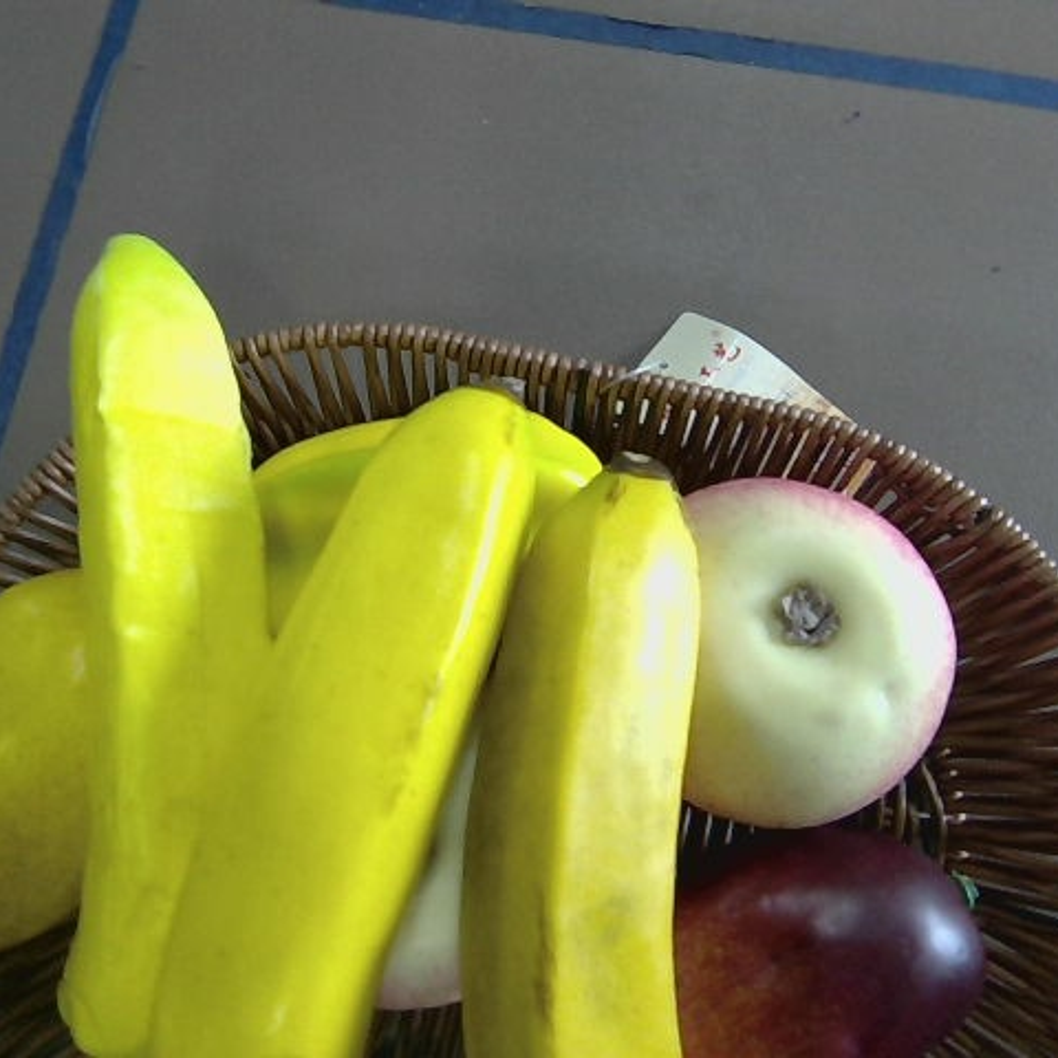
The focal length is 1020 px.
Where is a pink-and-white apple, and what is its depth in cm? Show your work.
Location: (825, 671)
Opposite edges: (819, 823), (821, 488)
Size in pixels = √((821 - 819)² + (823 - 488)²) = 335 px
Physical size ≈ 7.3 cm
Distance = focal length × physical size / size in pixels = 1020 × 7.3 / 335 = 22.2 cm
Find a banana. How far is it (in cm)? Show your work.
Location: (585, 704)
Opposite edges: (479, 753), (682, 762)
Size in pixels = √((682 - 479)² + (762 - 753)²) = 203 px
Physical size ≈ 3.8 cm
Distance = focal length × physical size / size in pixels = 1020 × 3.8 / 203 = 19.1 cm
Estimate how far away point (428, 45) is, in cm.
33.4
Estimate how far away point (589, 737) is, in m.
0.18
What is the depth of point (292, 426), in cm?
28.6
